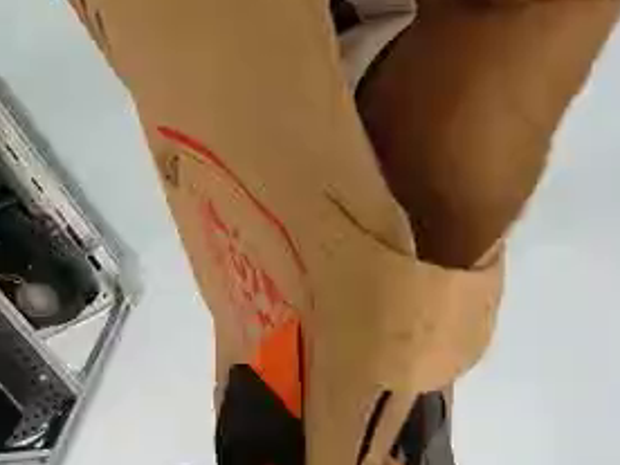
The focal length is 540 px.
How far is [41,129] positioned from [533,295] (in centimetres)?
81.5

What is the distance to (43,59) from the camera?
0.732m

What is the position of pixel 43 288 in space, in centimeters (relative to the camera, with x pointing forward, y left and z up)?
(70.9, 35.6, -7.7)

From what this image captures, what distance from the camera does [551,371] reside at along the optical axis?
3.198ft

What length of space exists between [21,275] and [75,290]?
72 millimetres

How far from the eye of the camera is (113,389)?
94.5 cm

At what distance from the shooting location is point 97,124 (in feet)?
2.526

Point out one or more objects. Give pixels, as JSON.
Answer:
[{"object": "pale scrap", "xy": [376, 30]}]

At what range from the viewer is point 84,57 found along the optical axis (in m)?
0.735

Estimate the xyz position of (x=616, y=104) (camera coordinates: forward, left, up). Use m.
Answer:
(0.782, -0.439, 0.181)

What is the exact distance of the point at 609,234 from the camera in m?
0.868

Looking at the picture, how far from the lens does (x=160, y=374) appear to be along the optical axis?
939 mm

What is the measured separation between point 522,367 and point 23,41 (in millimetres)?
947

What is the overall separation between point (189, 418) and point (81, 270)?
0.386 m

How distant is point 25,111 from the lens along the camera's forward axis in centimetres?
75.8
